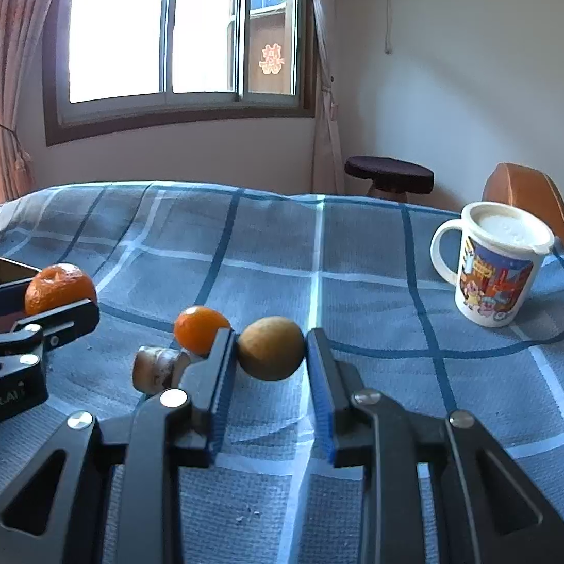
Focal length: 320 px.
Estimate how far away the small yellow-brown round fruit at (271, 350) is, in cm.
12.0
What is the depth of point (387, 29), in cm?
185.1
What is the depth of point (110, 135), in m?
1.152
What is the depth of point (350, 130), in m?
2.419
